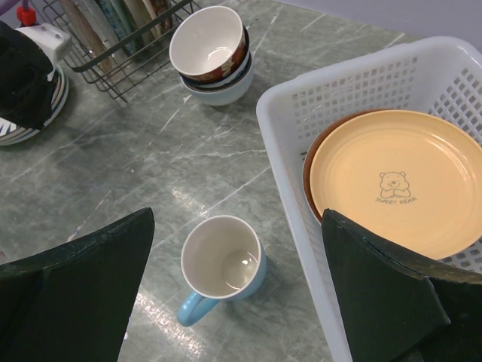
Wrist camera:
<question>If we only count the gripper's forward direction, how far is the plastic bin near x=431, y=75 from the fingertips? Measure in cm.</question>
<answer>26.4 centimeters.</answer>
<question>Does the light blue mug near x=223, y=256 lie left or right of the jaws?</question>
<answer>Left.</answer>
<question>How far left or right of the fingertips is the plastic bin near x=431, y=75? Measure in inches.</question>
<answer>Right: 9.5 inches.</answer>
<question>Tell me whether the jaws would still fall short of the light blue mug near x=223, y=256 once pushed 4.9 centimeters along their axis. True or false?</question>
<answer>True.</answer>
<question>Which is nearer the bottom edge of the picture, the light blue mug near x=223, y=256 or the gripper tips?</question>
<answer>The light blue mug near x=223, y=256.</answer>
